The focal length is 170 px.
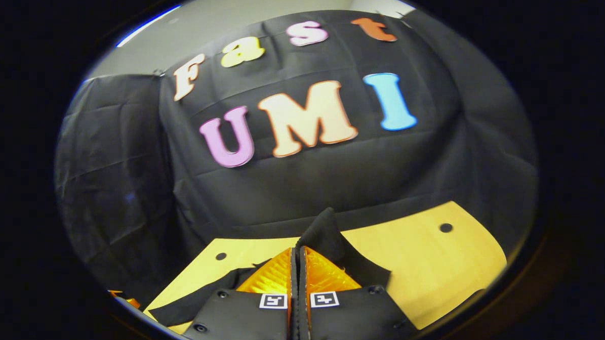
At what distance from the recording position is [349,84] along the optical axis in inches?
24.02

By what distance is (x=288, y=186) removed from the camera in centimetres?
74.5

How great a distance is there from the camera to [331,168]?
2.287 feet

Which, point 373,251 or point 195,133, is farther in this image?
point 195,133

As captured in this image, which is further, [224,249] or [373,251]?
[224,249]

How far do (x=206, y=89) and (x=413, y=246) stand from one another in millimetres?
1178

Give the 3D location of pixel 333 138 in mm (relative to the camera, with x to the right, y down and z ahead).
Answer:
(129, -147, 668)

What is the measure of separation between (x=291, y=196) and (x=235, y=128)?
0.446m

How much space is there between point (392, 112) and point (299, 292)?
0.748 m

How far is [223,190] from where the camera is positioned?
0.796 metres

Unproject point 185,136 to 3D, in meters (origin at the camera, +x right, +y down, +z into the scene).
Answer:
(-0.670, -0.244, 0.778)

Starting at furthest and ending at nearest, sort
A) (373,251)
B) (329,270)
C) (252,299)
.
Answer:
(373,251), (329,270), (252,299)

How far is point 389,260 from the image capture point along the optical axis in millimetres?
340

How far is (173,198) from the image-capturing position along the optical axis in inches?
32.13

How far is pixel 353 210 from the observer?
28.92 inches

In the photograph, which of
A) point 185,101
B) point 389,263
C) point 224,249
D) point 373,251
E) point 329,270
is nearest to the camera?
point 329,270

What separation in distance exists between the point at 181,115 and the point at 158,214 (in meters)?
0.668

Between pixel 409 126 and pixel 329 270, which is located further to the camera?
pixel 409 126

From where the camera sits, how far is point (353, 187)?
27.82 inches

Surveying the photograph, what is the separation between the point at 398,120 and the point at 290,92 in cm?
47.3

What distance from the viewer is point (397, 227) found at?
1.539 feet

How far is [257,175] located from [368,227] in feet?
1.766

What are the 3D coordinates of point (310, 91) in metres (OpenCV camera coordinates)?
(0.037, -0.378, 0.639)
